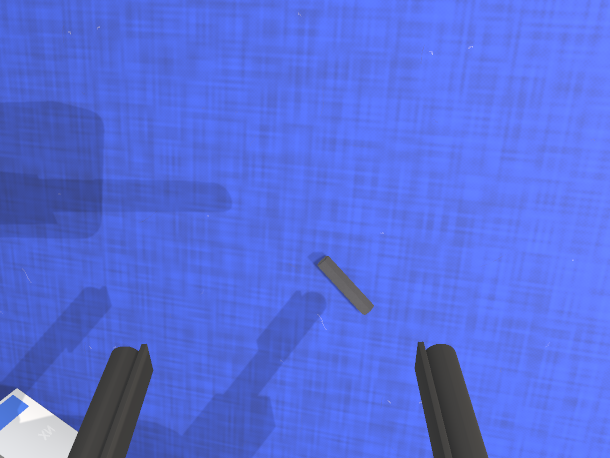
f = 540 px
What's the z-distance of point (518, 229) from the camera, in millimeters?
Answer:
218mm
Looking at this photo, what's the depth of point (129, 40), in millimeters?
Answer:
231mm
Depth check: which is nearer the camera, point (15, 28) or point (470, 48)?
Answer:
point (470, 48)
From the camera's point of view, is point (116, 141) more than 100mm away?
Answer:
yes
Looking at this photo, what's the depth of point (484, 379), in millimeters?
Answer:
239mm
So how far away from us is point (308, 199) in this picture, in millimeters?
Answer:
233mm
